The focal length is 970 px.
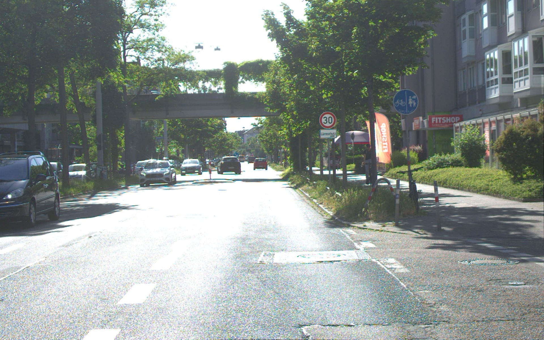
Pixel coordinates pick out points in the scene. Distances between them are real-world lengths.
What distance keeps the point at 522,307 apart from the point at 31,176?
16200mm

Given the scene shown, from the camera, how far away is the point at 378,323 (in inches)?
340

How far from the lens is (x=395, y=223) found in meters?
20.4

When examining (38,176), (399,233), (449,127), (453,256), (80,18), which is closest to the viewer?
(453,256)

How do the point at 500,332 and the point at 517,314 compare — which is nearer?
the point at 500,332

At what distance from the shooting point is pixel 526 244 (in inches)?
624

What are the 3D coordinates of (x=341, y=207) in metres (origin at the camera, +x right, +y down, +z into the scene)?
(1.98, 1.13, 26.98)

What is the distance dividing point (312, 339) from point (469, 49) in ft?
178

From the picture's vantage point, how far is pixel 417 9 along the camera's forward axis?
73.0 feet

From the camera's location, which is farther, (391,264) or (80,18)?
(80,18)

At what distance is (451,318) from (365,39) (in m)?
15.8

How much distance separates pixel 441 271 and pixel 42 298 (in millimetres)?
4742

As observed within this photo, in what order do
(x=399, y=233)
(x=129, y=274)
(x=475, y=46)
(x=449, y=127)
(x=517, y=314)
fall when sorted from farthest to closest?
(x=449, y=127) > (x=475, y=46) > (x=399, y=233) > (x=129, y=274) > (x=517, y=314)

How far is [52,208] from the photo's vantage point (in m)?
23.7

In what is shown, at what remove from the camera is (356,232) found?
18.9 metres

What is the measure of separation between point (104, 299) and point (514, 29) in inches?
1670

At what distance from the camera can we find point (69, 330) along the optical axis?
8.41m

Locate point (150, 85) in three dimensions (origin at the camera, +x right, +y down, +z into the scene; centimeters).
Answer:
(-830, -555, 6699)

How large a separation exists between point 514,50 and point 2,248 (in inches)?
1430

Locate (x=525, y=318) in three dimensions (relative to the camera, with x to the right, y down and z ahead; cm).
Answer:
(230, 136, 876)

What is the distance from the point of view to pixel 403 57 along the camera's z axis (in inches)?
936

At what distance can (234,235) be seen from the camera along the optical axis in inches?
718

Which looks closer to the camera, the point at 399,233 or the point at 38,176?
the point at 399,233
